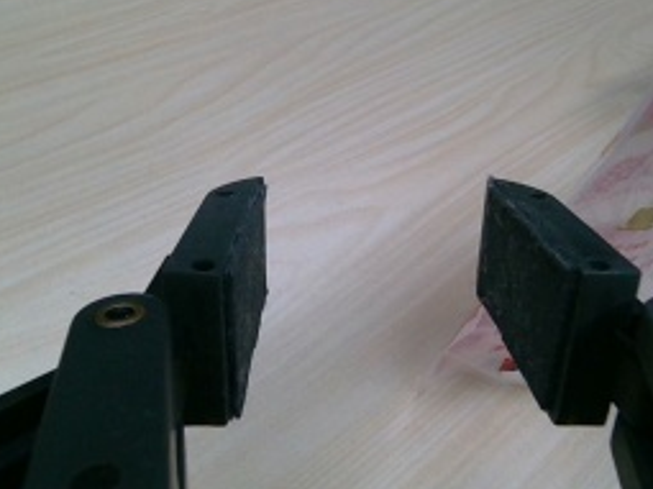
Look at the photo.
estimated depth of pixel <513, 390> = 0.237 meters
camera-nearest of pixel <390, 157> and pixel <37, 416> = pixel <37, 416>
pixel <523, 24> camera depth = 0.410 meters
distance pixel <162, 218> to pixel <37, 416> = 0.194 meters
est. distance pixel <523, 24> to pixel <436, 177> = 0.191 meters
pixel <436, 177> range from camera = 0.302 meters
